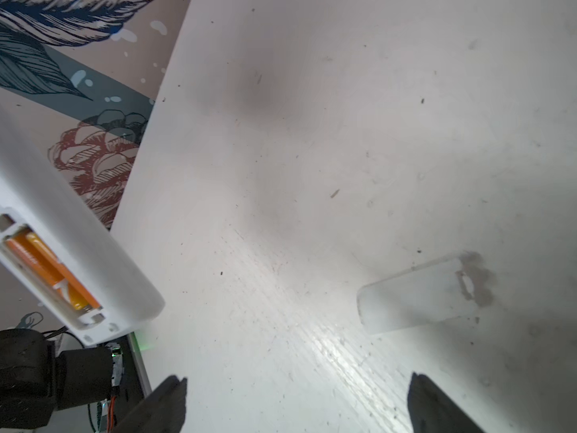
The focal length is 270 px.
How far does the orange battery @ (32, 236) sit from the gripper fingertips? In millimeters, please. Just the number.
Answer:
129
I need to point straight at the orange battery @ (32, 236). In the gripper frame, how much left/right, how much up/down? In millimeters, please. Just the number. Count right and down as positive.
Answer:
(-116, -33)
